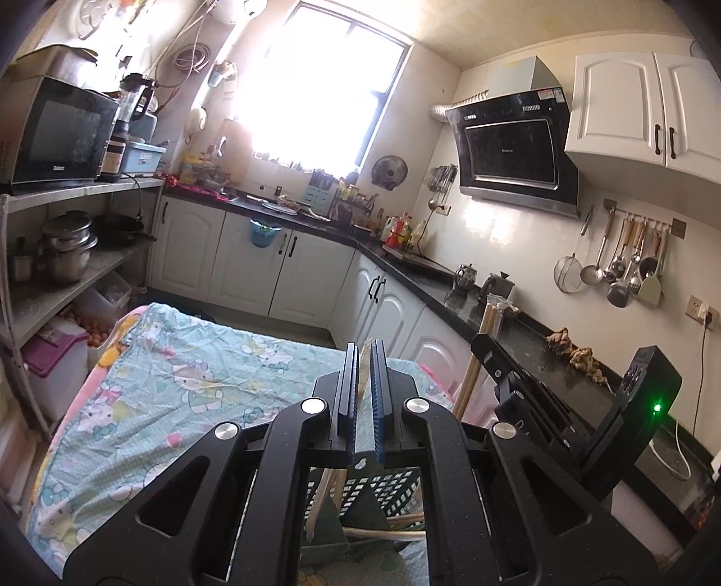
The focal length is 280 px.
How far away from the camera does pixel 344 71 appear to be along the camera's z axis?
5.947 ft

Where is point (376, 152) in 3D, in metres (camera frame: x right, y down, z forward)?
(0.138, -1.089, 2.061)

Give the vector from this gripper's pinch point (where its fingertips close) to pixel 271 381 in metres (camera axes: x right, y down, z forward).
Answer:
(-0.168, 0.144, 0.361)

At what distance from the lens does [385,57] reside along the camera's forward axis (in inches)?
73.03

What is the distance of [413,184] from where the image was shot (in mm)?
2215

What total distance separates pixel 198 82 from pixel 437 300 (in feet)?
6.257

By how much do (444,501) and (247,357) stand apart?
0.556 m

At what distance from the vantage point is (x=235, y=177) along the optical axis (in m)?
1.759

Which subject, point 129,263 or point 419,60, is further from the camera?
point 419,60

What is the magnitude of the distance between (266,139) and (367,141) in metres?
0.819

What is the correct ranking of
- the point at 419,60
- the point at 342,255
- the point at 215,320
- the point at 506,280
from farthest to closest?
the point at 419,60, the point at 342,255, the point at 215,320, the point at 506,280

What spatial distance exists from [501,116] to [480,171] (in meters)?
0.417

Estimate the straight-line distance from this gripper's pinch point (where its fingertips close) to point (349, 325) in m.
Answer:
1.459

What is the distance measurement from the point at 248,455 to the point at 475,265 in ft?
5.329

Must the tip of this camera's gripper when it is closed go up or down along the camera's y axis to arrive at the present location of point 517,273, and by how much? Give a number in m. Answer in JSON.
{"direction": "up", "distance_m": 0.103}

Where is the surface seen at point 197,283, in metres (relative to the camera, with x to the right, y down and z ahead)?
(-0.978, -0.023, 1.471)

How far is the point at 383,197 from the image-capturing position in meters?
2.171

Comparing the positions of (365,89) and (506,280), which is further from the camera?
(365,89)

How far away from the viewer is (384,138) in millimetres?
2040

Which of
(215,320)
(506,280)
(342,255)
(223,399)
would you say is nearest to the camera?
(223,399)

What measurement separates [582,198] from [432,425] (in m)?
1.356

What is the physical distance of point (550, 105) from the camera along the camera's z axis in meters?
0.769

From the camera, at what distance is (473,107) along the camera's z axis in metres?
1.202

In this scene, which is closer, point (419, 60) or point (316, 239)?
point (316, 239)

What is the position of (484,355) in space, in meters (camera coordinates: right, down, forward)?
(0.094, 0.051, 0.191)

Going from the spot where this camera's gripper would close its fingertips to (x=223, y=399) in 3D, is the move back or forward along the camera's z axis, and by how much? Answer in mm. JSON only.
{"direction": "forward", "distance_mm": 267}

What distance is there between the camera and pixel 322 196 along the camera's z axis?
2050 mm
